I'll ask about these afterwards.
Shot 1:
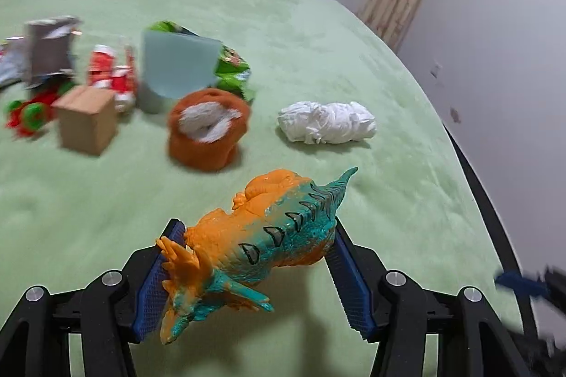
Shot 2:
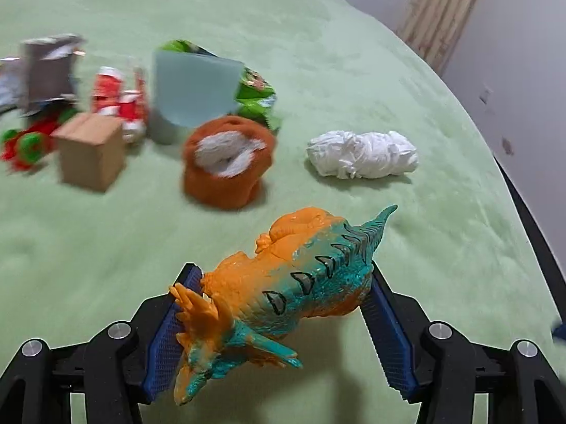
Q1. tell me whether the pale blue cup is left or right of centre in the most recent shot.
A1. left

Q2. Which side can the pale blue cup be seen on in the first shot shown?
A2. left

